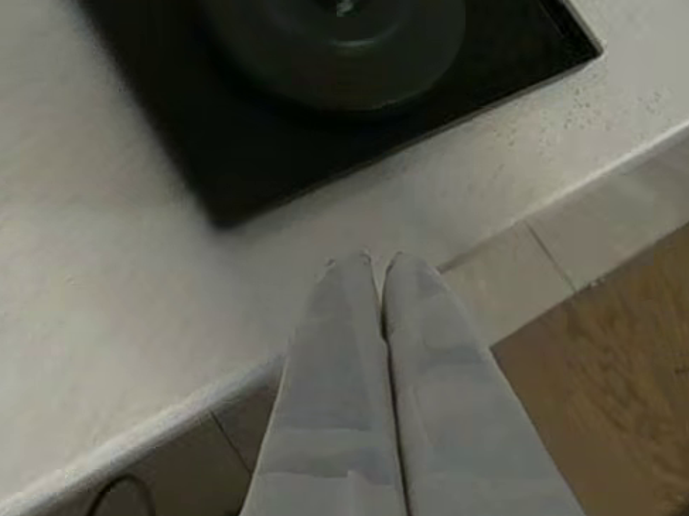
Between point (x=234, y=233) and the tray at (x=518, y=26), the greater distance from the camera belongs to the tray at (x=518, y=26).
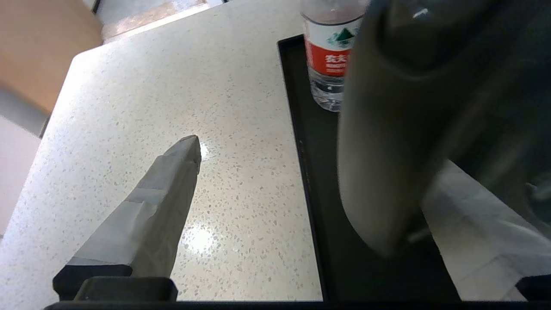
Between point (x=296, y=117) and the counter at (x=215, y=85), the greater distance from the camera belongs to the counter at (x=215, y=85).
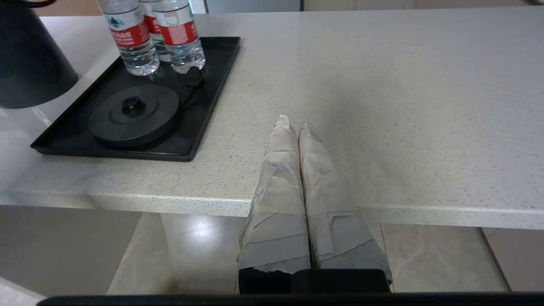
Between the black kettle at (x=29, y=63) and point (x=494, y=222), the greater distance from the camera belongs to the black kettle at (x=29, y=63).
